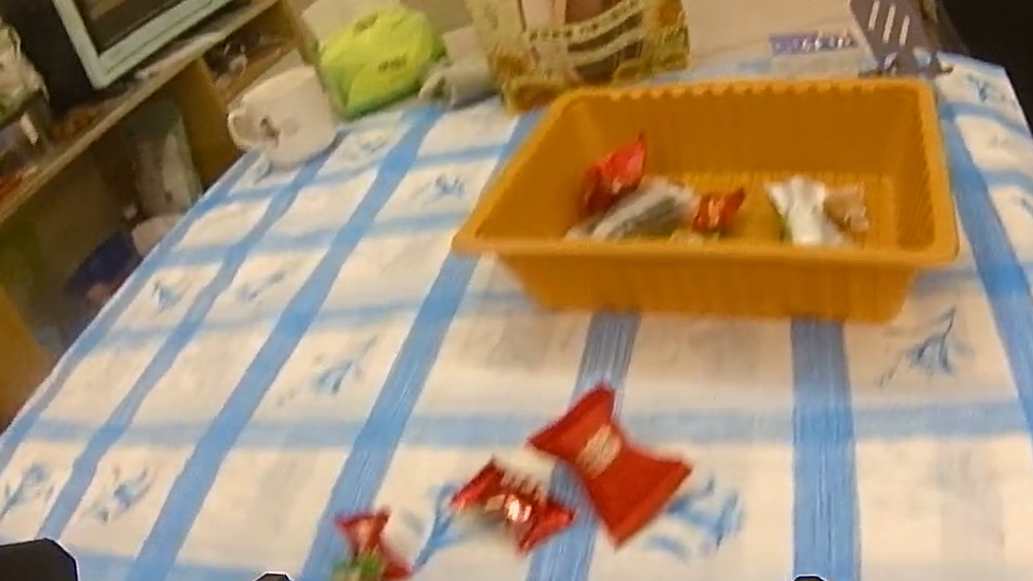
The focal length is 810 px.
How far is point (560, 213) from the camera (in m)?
0.537
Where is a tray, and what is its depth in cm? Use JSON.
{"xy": [713, 136], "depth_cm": 54.6}
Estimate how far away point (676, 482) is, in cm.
35.6
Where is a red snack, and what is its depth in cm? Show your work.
Pixel: (629, 481)
Opposite edges: (569, 409), (658, 511)
Apparent span = √((658 - 569)² + (511 - 409)²) = 135 px
True span ≈ 6.3 cm
Depth = focal length × true span / apparent span = 810 × 6.3 / 135 = 37.8 cm
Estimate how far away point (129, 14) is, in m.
1.205
